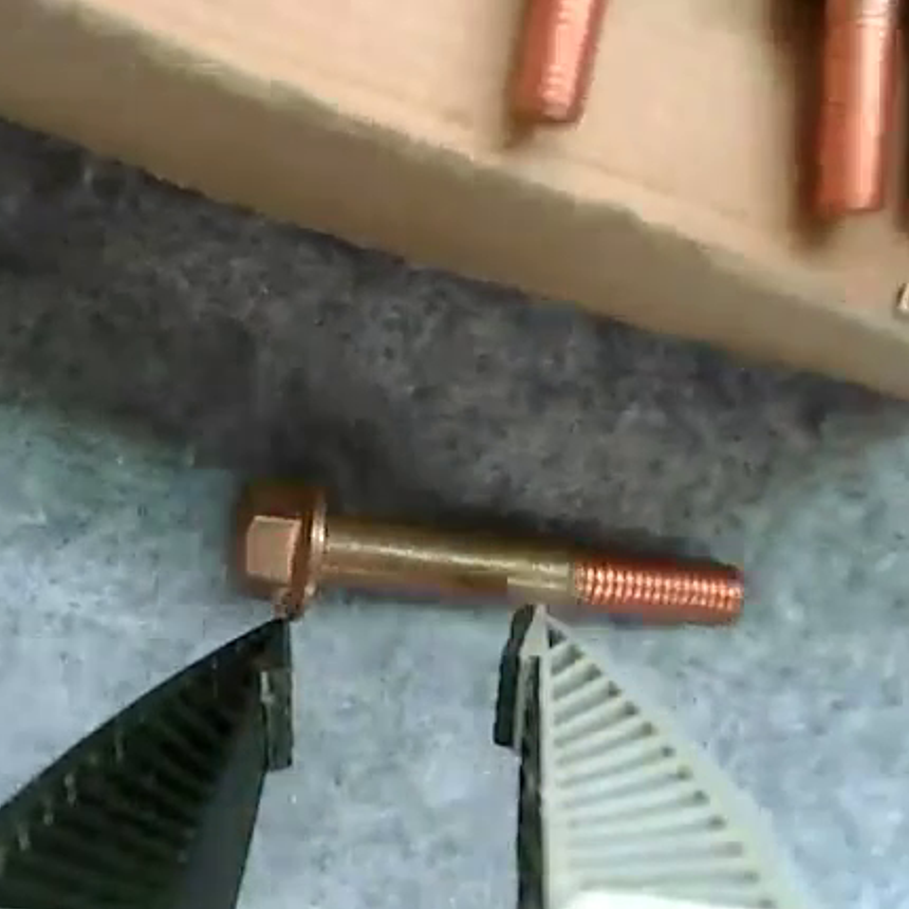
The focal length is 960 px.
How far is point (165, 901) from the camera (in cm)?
8.2
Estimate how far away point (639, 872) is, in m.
0.082
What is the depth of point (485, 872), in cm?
14.2
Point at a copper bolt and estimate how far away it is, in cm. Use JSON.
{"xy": [476, 563], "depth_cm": 12.7}
